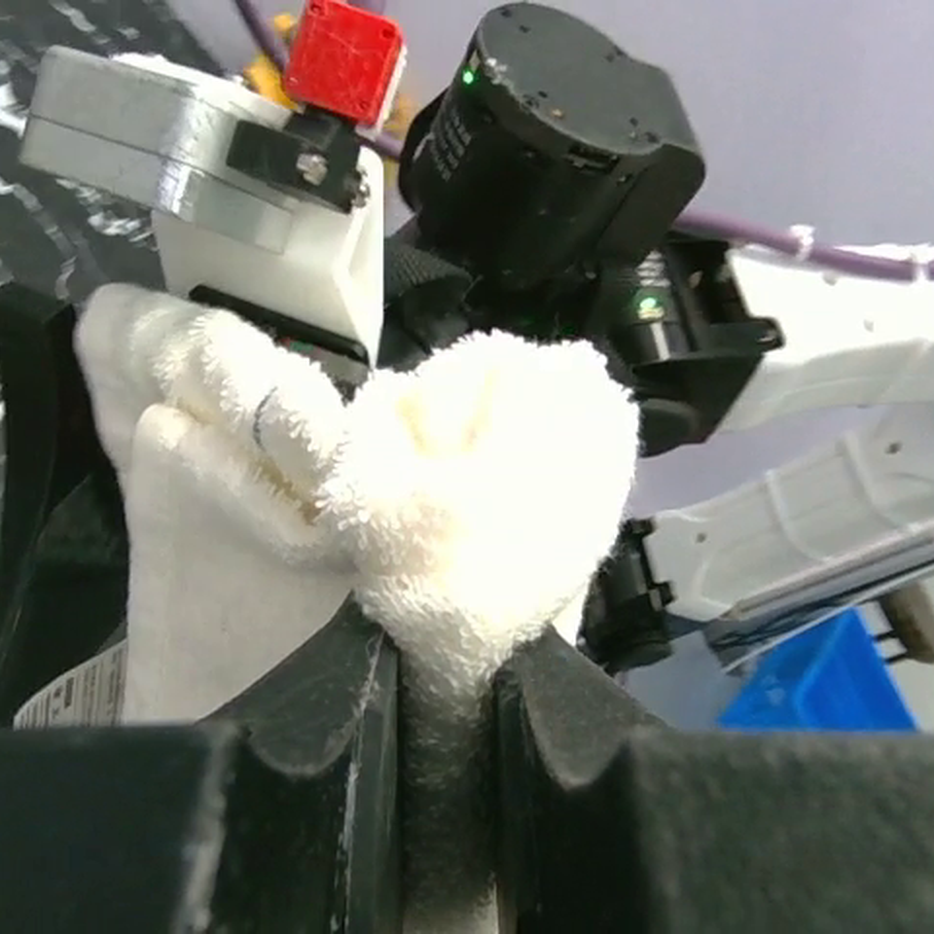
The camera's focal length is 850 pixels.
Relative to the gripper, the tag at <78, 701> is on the left.
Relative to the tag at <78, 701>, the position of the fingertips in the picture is higher.
